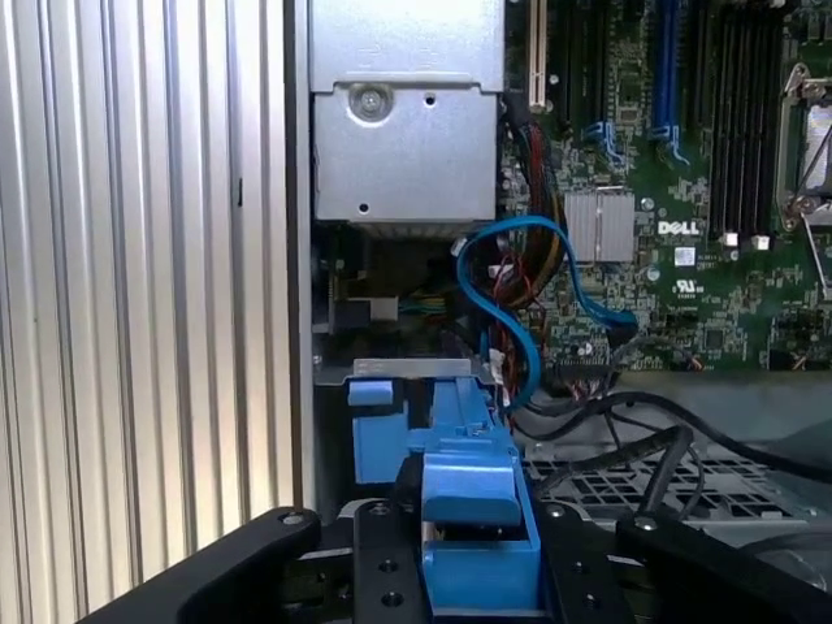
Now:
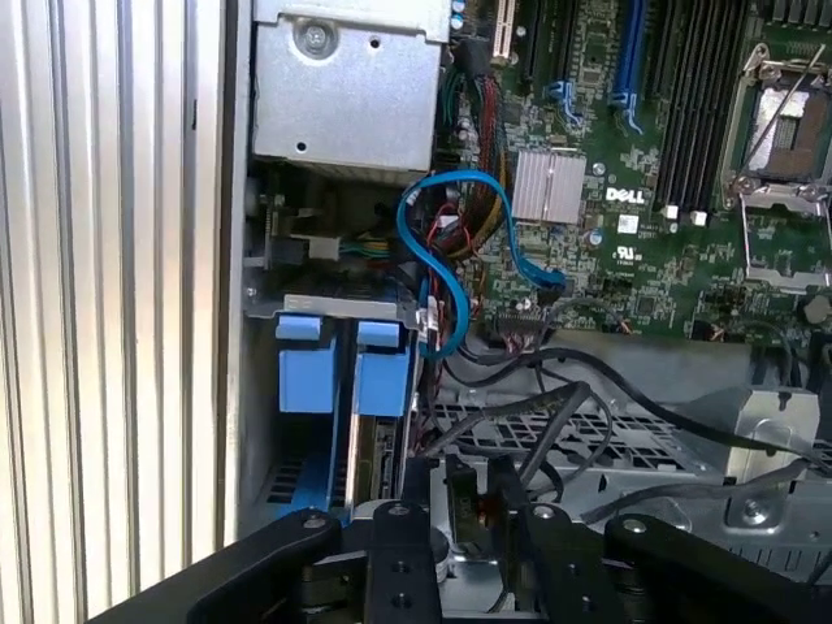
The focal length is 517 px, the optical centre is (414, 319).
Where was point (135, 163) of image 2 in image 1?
[186, 243]
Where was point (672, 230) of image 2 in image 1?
[733, 258]
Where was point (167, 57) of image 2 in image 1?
[212, 141]
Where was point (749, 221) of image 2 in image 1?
[815, 241]
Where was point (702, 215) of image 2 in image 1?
[765, 239]
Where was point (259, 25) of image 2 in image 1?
[316, 95]
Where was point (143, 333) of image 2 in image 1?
[199, 410]
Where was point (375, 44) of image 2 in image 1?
[430, 101]
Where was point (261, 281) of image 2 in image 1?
[323, 347]
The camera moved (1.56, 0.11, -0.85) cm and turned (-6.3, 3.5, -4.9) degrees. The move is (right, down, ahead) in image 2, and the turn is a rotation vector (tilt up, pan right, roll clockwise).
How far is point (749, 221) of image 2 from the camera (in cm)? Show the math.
Same point in image 1: (815, 241)
Lens distortion: small
Without the rotation = (815, 241) rotated by (6.3, -3.5, 4.9) degrees = (781, 219)
Disparity in x = 781 - 749 = 32 px
Pixels from centre = 781 - 414 = 367 px
Depth = (focal length * move right - pixels from centre * move ahead) / disparity = (517 * 1.56 - 367 * (-0.85)) / 32 = (806.52 - (-311.95)) / 32 = 1118.47 / 32 = 35.0 cm
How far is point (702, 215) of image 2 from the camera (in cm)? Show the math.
Same point in image 1: (765, 239)
Lens distortion: small
Without the rotation = (765, 239) rotated by (6.3, -3.5, 4.9) degrees = (735, 213)
Disparity in x = 735 - 702 = 33 px
Pixels from centre = 735 - 414 = 321 px
Depth = (focal length * move right - pixels from centre * move ahead) / disparity = (517 * 1.56 - 321 * (-0.85)) / 33 = (806.52 - (-272.85)) / 33 = 1079.37 / 33 = 32.7 cm
